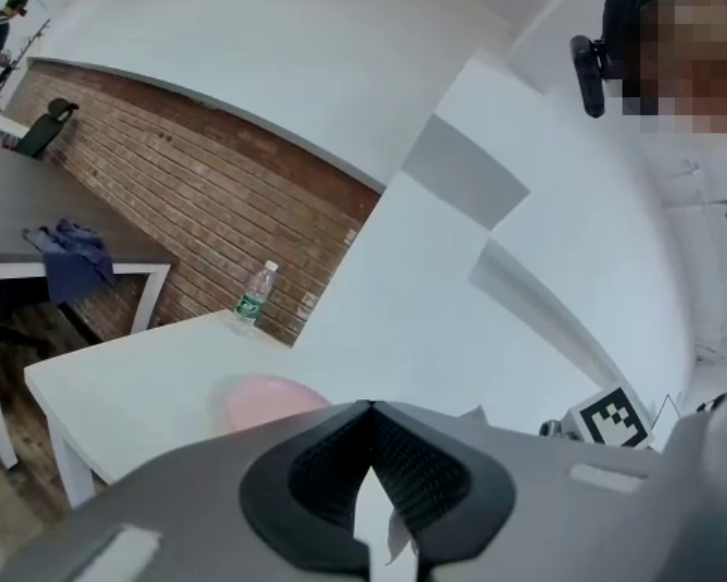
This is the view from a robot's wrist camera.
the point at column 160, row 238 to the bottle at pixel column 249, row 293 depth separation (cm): 24.3
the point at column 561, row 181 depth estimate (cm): 82.1
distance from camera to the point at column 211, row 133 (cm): 82.0
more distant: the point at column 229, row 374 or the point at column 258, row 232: point at column 258, row 232
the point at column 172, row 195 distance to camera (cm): 82.3
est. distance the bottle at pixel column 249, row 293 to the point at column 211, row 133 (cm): 87.6
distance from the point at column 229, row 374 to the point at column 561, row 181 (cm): 148.9
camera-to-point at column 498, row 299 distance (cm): 99.1
